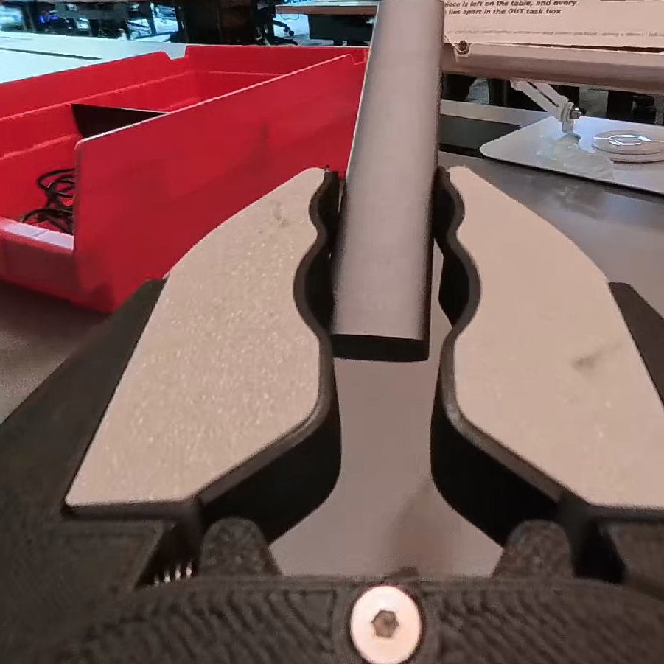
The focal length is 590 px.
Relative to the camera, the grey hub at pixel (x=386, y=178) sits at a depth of 13 centimetres.
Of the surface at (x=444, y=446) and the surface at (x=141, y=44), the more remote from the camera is the surface at (x=141, y=44).
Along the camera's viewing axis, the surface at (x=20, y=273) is 33 centimetres out.
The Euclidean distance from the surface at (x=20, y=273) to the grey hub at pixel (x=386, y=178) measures 27 centimetres.
